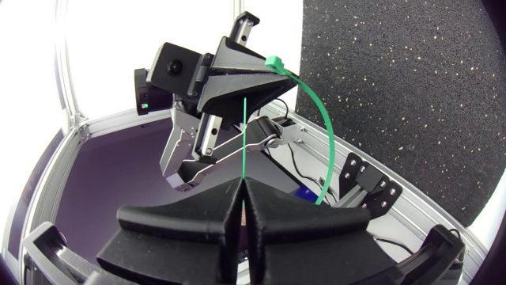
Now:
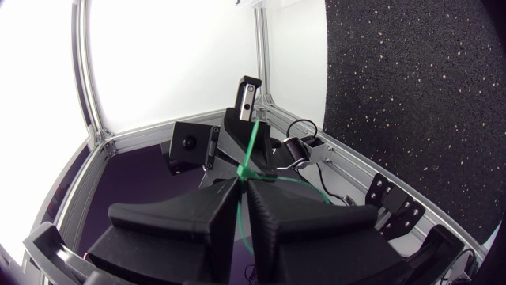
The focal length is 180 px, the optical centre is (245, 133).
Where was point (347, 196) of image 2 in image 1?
[320, 178]
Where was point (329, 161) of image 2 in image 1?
[301, 142]
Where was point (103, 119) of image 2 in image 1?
[77, 103]
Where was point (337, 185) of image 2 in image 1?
[310, 167]
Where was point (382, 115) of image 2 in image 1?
[354, 95]
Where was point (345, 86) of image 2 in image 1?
[317, 67]
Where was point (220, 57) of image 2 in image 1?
[195, 40]
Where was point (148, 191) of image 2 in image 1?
[122, 180]
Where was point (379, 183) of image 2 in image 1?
[353, 162]
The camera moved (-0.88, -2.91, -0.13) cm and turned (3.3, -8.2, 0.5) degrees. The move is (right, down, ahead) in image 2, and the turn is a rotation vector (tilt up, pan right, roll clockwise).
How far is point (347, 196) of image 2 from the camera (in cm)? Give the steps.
Same point in image 1: (320, 178)
Lens distortion: too large to triangulate
Depth by eye ≈ 45.7 cm
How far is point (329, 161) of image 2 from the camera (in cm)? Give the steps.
Same point in image 1: (301, 142)
Lens distortion: too large to triangulate
Depth by eye ≈ 47.3 cm
